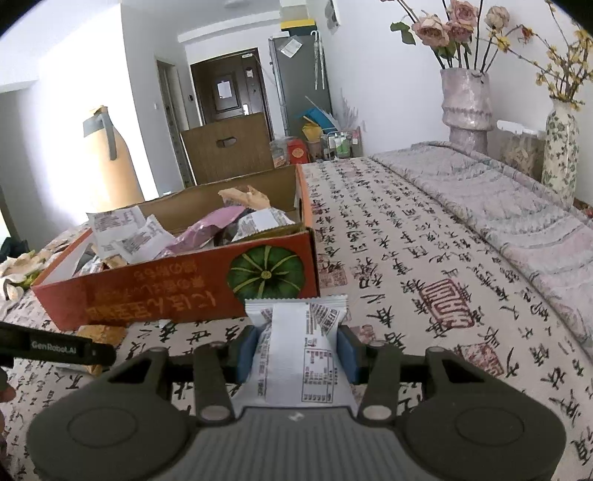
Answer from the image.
### So how much further back is the point at <143, 103> than the point at <131, 187>, then?
A: 0.47 meters
B: 1.69 meters
C: 1.10 meters
D: 0.72 meters
B: 1.69 meters

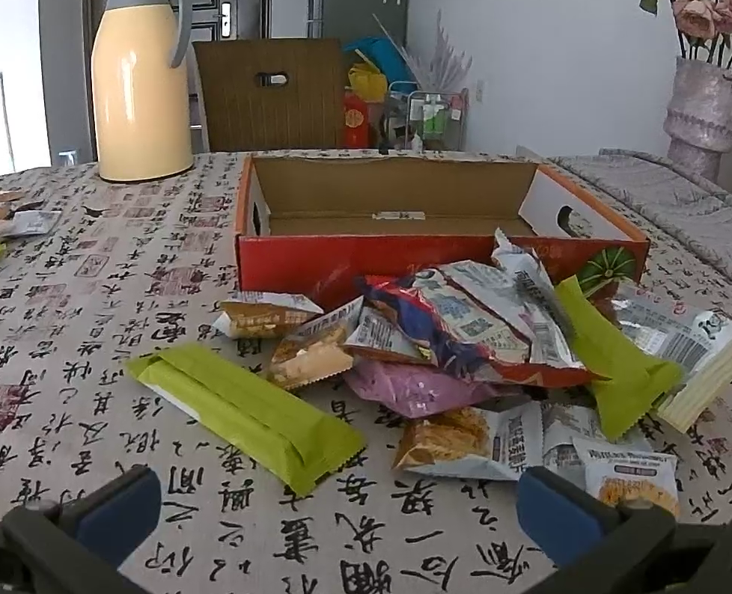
### So how much further back is the point at <25, 155> than the point at <250, 97>, then?
A: 1.21 meters
B: 0.37 meters
C: 0.82 meters
D: 0.55 meters
A: 1.21 meters

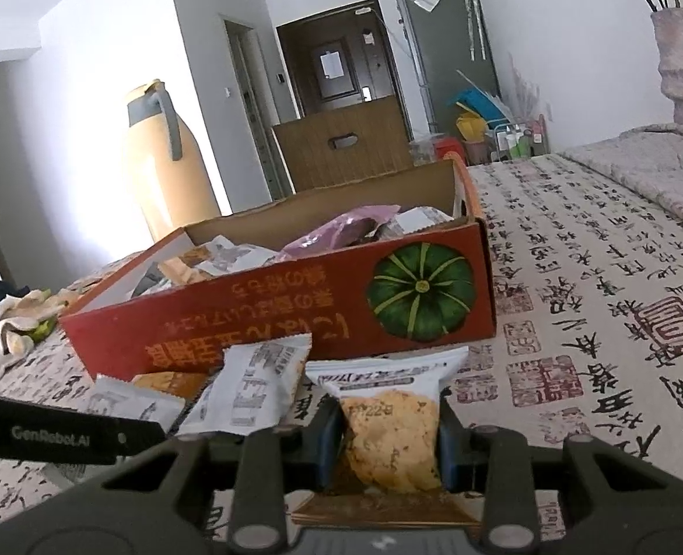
### So how much further back is the point at <29, 248> than the point at <518, 429>, then?
A: 3.26 meters
B: 6.05 meters
A: 3.26 meters

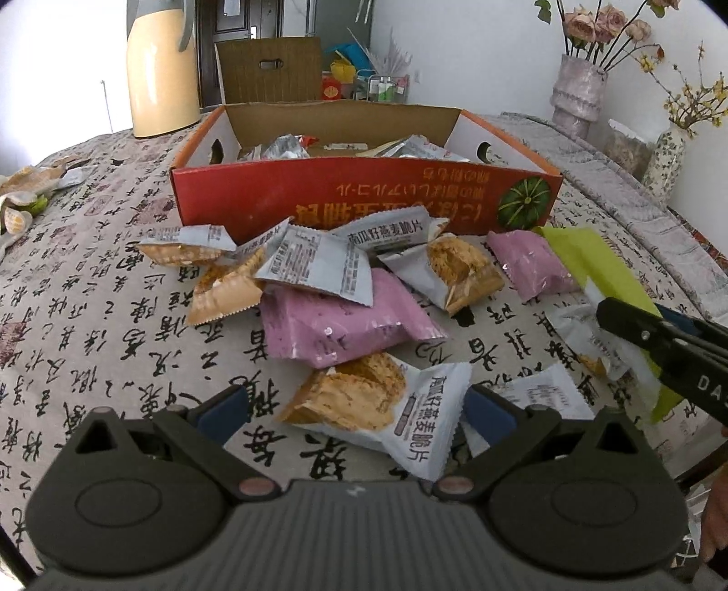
### So how much further back is the point at <355, 78> than the point at <514, 359>, then?
A: 1.84 meters
B: 0.99 meters
C: 3.41 meters
A: 1.84 meters

